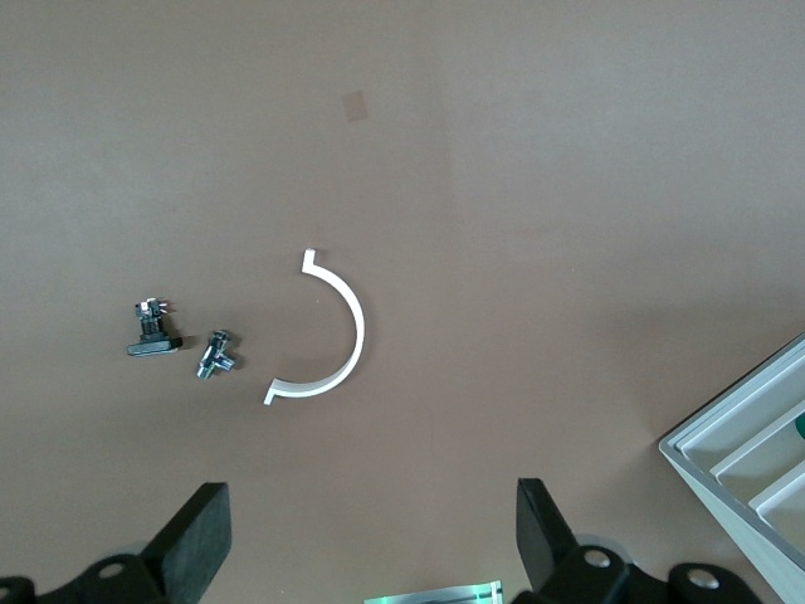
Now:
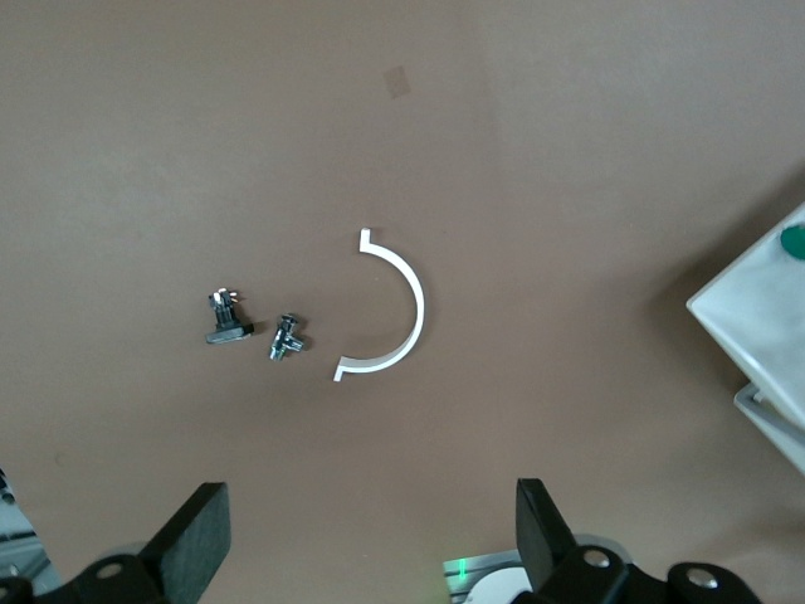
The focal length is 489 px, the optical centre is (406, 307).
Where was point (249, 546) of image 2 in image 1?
hidden
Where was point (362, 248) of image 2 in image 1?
[305, 269]
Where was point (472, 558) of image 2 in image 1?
[395, 596]
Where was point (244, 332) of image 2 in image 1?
[171, 346]
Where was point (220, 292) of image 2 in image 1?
[149, 302]
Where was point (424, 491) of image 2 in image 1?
[350, 525]
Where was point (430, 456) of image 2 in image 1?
[359, 488]
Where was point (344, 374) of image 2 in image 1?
[275, 397]
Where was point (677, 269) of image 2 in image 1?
[613, 316]
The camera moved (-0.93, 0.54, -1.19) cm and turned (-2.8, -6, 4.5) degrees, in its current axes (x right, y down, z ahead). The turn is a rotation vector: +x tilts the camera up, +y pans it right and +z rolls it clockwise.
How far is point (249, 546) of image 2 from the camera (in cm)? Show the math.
In image 1: hidden, so can't triangulate
Depth by eye ≈ 71.7 cm
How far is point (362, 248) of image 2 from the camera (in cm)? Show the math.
In image 1: (305, 269)
Lens distortion: small
Without the rotation = (305, 269) rotated by (2.8, 6, -4.5) degrees = (354, 252)
Parallax in x = 354 - 362 = -8 px, too small to triangulate
Depth by eye ≈ 58.2 cm
